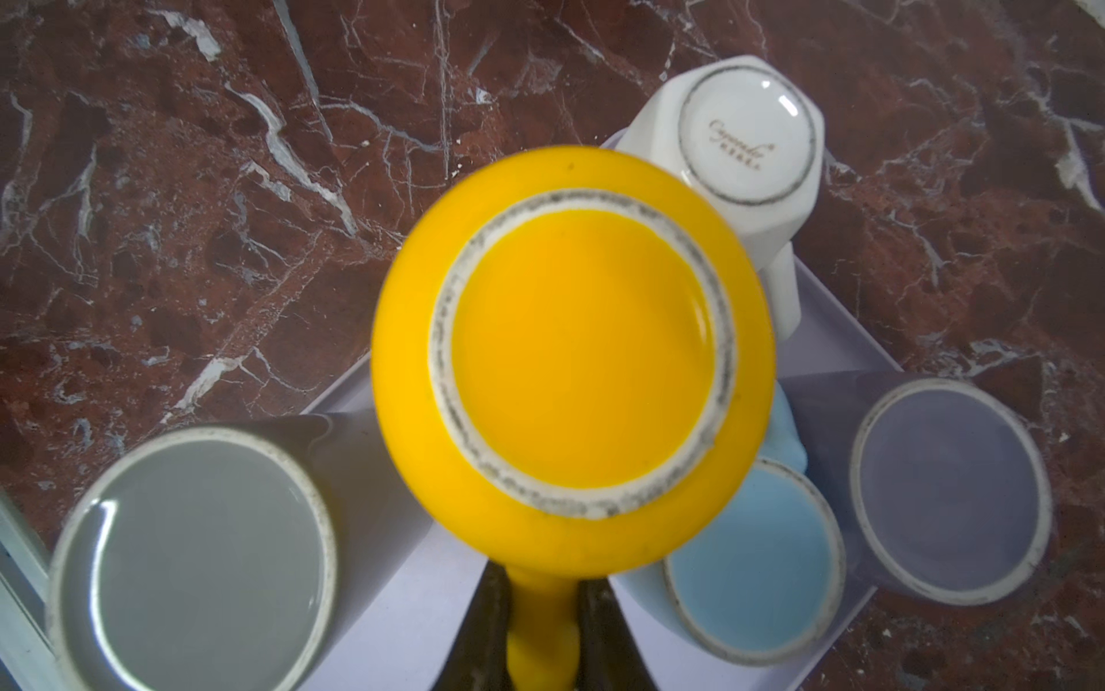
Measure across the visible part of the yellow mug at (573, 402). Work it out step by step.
Actual size ≈ 6.5 cm
Opposite edges: (412, 490), (764, 300)
Size in the image = √((764 − 412)² + (490 − 300)²) = 400 px
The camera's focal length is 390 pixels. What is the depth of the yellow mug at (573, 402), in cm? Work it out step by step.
Depth = focal length × actual size ÷ size in the image = 390 × 6.5 ÷ 400 = 6.3 cm
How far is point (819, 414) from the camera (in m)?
0.16
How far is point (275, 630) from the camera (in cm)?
10.3
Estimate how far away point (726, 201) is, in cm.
12.5
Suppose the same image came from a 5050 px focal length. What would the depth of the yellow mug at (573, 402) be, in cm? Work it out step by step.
Depth = focal length × actual size ÷ size in the image = 5050 × 6.5 ÷ 400 = 82.1 cm
